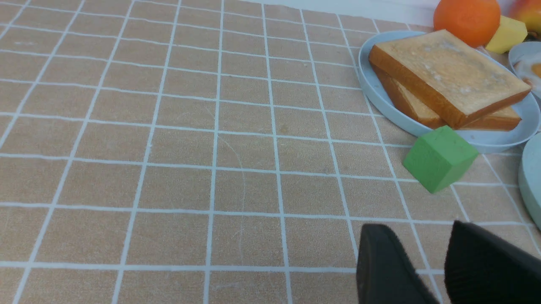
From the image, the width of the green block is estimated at 5 cm.
